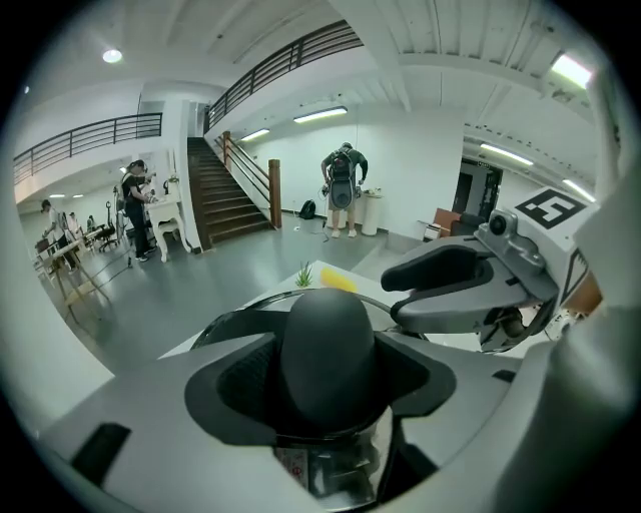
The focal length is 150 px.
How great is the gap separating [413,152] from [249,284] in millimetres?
3262

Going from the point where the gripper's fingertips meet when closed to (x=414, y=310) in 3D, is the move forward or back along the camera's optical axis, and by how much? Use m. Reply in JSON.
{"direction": "back", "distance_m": 0.020}

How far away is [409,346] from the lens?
0.269ft

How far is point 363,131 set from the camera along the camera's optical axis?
96.34 inches

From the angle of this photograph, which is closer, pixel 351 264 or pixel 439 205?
pixel 351 264

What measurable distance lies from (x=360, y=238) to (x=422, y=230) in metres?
1.247

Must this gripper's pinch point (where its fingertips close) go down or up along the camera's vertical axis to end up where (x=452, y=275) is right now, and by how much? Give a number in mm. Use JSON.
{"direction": "up", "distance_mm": 37}

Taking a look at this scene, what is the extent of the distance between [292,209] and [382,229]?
2.520 meters

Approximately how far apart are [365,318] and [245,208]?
327.1cm

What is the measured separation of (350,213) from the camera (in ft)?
8.683

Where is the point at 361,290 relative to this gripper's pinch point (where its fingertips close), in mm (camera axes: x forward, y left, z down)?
(468, -140, 72)

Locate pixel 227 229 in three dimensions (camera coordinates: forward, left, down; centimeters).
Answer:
(228.3, 160.7, -47.9)

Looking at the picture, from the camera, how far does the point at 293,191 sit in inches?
154.61

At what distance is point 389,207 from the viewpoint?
2768mm

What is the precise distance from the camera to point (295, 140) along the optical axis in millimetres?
3306

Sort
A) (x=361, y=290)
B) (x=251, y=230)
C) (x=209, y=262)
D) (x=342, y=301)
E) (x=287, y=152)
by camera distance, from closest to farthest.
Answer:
1. (x=342, y=301)
2. (x=361, y=290)
3. (x=209, y=262)
4. (x=251, y=230)
5. (x=287, y=152)

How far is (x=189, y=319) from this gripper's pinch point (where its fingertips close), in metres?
1.426

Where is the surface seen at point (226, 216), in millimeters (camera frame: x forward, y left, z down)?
(2430, 1751, -754)

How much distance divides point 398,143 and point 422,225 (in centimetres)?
160.4

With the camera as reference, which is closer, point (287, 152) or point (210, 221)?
point (210, 221)

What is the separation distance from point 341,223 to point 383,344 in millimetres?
3025

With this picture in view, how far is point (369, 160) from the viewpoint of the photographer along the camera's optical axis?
263.8 centimetres

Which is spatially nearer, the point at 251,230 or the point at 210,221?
the point at 210,221

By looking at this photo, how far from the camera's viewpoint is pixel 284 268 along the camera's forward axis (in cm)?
169.9

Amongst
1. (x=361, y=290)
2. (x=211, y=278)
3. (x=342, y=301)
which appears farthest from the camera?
(x=211, y=278)

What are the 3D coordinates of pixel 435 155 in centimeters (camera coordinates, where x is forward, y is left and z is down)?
(196.6, -193.7, -178.0)

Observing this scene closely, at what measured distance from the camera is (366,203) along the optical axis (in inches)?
103.33
